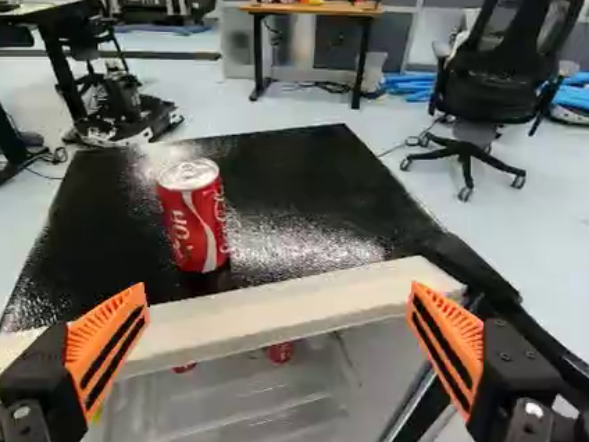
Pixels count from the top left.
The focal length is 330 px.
Input: Quick check: how far is pixel (484, 153) from the red can at (193, 217), in m?
Output: Going straight from pixel (484, 153) to the red can at (193, 217) covers 2.05 metres.
Input: Estimate the camera's range to the red can at (193, 217). (Unit: m)
Output: The image puts the red can at (193, 217) at a depth of 0.29 metres.
Input: Looking from the camera, how much further away is pixel (389, 31) than pixel (484, 153), in m?
Output: Seen from the camera, pixel (389, 31) lies further off than pixel (484, 153) by about 1.00 metres.
Input: Find the depth of pixel (527, 259). (Unit: m)
Output: The image puts pixel (527, 259) at a depth of 1.51 metres.
Input: Could you estimate how far pixel (249, 32) is from the camera, in m?
Output: Pixel (249, 32) sits 3.01 metres from the camera.
Input: ok so pixel (90, 364) and pixel (518, 93), which one is further away from the camera in this shot
Output: Between pixel (90, 364) and pixel (518, 93), the more distant from the lens is pixel (518, 93).
Input: How much distance separates the camera from pixel (363, 224), in m?
Output: Relative to the camera, pixel (363, 224) sits at a depth of 0.40 metres.
